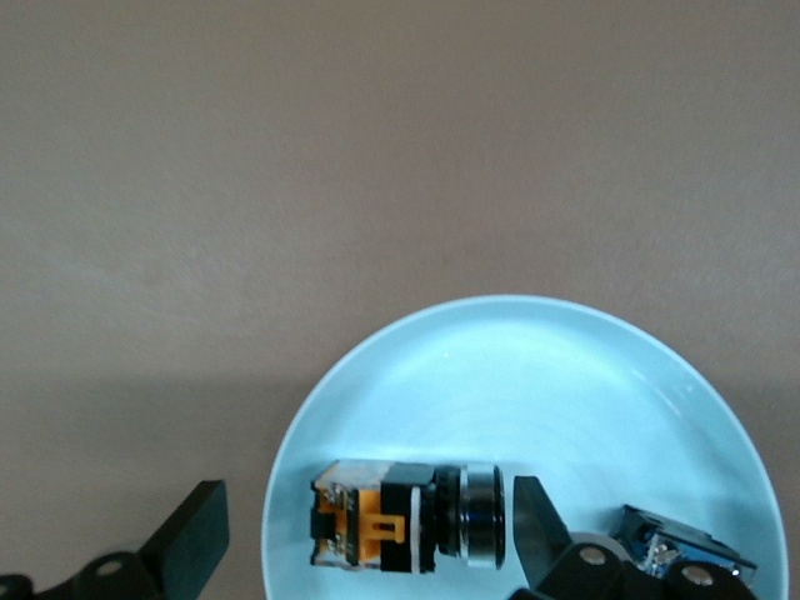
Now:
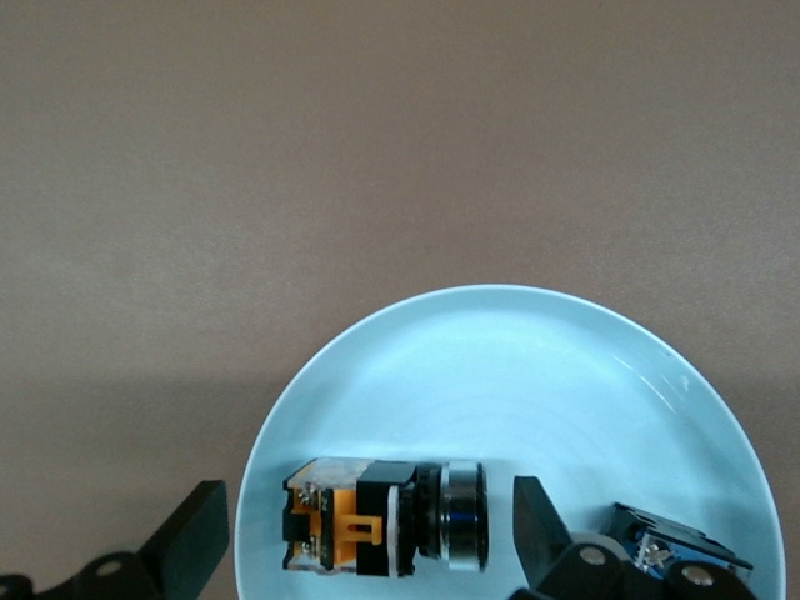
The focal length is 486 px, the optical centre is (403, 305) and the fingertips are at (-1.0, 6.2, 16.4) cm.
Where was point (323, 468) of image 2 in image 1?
[346, 469]
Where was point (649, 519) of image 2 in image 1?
[657, 520]
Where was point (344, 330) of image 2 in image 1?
[366, 338]
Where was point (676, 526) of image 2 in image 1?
[683, 528]
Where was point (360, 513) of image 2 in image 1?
[384, 512]
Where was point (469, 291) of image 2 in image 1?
[486, 302]
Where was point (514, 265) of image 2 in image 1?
[529, 276]
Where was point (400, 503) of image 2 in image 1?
[422, 504]
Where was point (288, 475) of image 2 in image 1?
[313, 476]
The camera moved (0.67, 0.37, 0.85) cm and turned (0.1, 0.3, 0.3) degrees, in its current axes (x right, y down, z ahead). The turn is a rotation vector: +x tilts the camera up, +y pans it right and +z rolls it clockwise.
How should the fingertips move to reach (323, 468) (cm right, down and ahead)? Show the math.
Match in image 1: (346, 469)
Lens distortion: small
With the camera's turn undone = (346, 469) rotated by (-0.1, -0.3, -0.3) degrees = (344, 470)
Disparity in x = 344 − 323 = 21 px
Pixels from centre = 344 − 403 = -59 px
Depth = (focal length × move right − pixels from centre × move ahead) / disparity = (486 × 0.67 − (-59) × 0.85) / 21 = (325.62 − (-50.15)) / 21 = 375.77 / 21 = 17.9 cm
Right of the camera = (x − centre x) × depth / focal length = (323 − 403) × 17.9 / 486 = -2.9 cm
Down from the camera = (y − centre y) × depth / focal length = (468 − 305) × 17.9 / 486 = 6.0 cm
Offset = (right, down, depth) − fingertips = (-2.9, 6.0, 17.9) − (-1.0, 6.2, 16.4) = (-1.9, -0.2, 1.5) cm
Between the fingers? maybe
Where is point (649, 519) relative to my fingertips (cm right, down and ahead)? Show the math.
Match in image 1: (657, 520)
Lens distortion: small
With the camera's turn undone = (657, 520) rotated by (-0.1, -0.3, -0.3) degrees = (655, 519)
Disparity in x = 655 − 649 = 6 px, too small to triangulate
Estimated depth ≈ 16.5 cm
Right of the camera = (x − centre x) × depth / focal length = (649 − 403) × 16.5 / 486 = 8.4 cm
Down from the camera = (y − centre y) × depth / focal length = (519 − 305) × 16.5 / 486 = 7.3 cm
Offset = (right, down, depth) − fingertips = (8.4, 7.3, 16.5) − (-1.0, 6.2, 16.4) = (9.4, 1.1, 0.1) cm
Between the fingers? no
